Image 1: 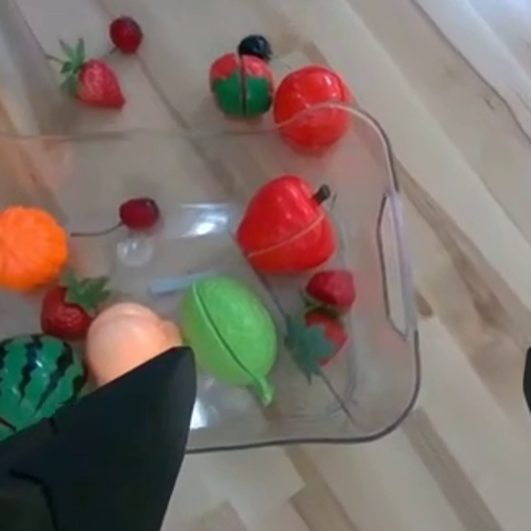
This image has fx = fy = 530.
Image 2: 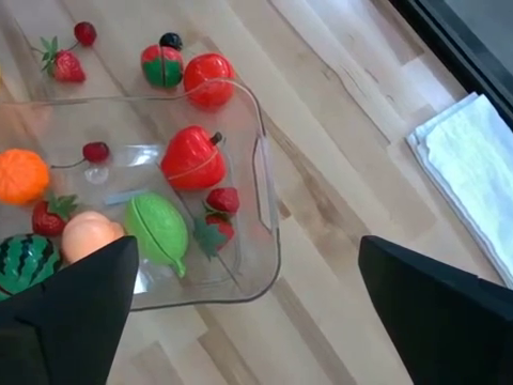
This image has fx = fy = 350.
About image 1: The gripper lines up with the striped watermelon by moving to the left.
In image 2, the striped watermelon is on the left.
